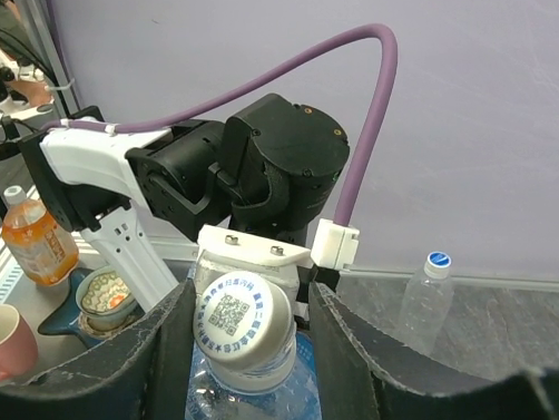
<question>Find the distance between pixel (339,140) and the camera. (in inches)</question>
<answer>10 inches</answer>
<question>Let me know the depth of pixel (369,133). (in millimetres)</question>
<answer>183 millimetres</answer>
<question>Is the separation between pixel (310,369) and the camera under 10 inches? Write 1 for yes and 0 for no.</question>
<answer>1</answer>
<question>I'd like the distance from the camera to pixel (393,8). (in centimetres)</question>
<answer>59 centimetres</answer>
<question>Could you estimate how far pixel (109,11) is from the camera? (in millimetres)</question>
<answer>625 millimetres</answer>
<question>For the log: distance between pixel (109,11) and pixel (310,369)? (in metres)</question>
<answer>0.63 metres</answer>
